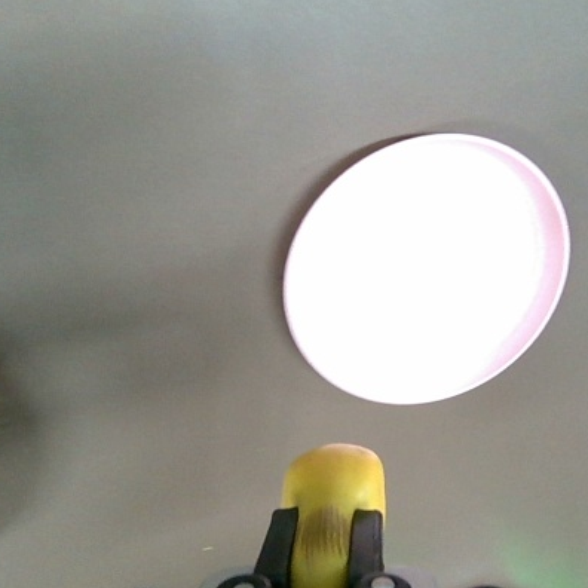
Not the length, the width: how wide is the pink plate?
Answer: 19.8cm
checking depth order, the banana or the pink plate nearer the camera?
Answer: the banana
